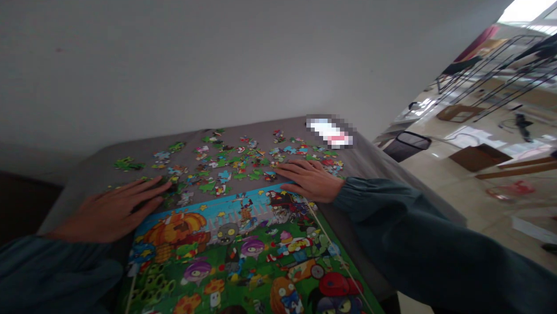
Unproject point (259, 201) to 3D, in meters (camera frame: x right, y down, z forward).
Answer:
(-0.036, 0.115, 0.273)

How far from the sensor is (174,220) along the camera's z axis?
0.798ft

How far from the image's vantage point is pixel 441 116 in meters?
1.80

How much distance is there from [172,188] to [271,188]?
0.651 ft

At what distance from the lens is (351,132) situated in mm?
418

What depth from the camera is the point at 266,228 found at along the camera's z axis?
239 millimetres

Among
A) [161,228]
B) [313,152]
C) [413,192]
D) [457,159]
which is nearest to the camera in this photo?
[413,192]

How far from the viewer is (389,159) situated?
13.96 inches

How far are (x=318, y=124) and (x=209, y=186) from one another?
1.237ft

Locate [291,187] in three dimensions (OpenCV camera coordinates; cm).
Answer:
(2.6, 7.9, 27.5)

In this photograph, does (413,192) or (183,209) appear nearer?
(413,192)

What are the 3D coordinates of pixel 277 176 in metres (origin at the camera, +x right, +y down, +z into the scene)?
(-0.001, 0.059, 0.320)

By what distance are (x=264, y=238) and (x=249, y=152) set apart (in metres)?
0.24

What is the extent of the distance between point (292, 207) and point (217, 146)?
0.27 meters

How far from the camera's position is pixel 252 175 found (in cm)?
31.7

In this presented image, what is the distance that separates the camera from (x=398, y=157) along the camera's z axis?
1160 millimetres

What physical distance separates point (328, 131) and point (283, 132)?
0.14 metres

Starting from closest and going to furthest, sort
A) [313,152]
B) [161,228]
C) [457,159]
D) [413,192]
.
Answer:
[413,192], [161,228], [313,152], [457,159]

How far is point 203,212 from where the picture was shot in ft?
0.83

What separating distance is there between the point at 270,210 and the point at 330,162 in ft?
0.68

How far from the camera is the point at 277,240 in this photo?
8.86 inches

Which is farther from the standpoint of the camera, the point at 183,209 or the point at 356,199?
the point at 183,209

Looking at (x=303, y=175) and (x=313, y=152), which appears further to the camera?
(x=313, y=152)
